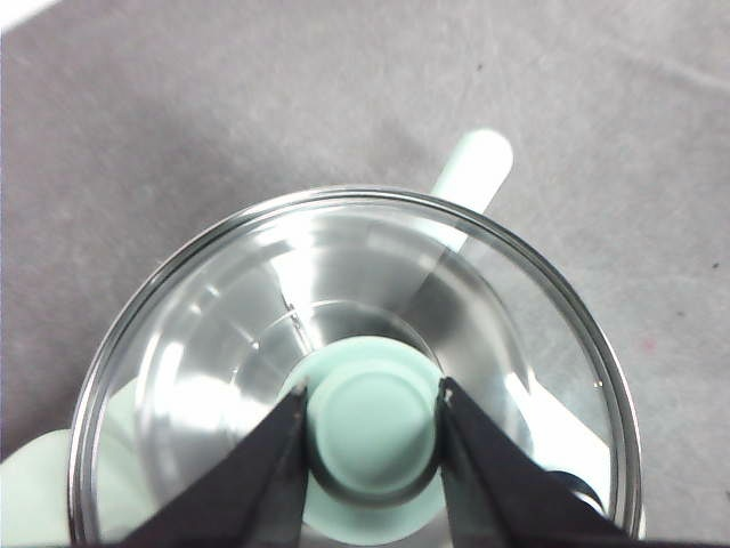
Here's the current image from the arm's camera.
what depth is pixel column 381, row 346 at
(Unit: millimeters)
It's about 121 millimeters away.
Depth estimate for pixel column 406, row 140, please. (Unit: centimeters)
Approximately 41.8 centimeters.
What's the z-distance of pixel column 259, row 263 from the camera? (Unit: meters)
The camera is 0.183 meters from pixel column 259, row 263.
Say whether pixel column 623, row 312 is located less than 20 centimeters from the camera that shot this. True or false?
false
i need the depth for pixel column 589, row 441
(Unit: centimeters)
That's 29.2 centimeters.
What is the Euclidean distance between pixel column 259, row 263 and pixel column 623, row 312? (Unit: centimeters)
Somewhere around 29.8 centimeters.
